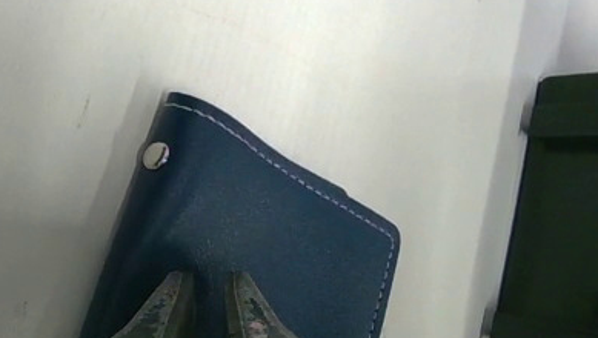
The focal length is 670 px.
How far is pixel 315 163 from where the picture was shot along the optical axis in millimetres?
199

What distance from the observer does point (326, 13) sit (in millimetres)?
200

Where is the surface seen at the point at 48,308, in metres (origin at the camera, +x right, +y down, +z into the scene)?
(-0.053, 0.029, 0.134)

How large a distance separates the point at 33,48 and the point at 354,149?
0.110 m

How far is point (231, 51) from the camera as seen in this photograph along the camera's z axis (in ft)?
0.564

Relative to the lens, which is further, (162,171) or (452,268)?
(452,268)

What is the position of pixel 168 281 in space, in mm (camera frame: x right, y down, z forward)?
(-27, 23, 133)

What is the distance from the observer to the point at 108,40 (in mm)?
144

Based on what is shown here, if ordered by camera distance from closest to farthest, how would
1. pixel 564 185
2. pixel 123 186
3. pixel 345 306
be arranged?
pixel 123 186 → pixel 345 306 → pixel 564 185

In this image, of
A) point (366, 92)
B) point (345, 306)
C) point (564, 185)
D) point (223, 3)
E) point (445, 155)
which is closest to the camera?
point (223, 3)

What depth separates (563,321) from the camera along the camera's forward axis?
26.7 centimetres

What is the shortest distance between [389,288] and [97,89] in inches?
4.38

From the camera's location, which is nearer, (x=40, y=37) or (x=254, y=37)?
(x=40, y=37)

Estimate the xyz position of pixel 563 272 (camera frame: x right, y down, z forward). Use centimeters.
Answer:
(10.3, 4.1, 27.6)

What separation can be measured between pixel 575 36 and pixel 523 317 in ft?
0.481

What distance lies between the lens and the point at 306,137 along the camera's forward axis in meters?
0.195

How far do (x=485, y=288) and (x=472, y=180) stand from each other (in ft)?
0.151

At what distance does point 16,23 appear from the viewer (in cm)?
12.8

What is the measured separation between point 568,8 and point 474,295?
5.88 inches

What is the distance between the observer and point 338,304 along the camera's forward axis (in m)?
0.188

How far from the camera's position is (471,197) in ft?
0.884

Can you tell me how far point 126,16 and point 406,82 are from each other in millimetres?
114
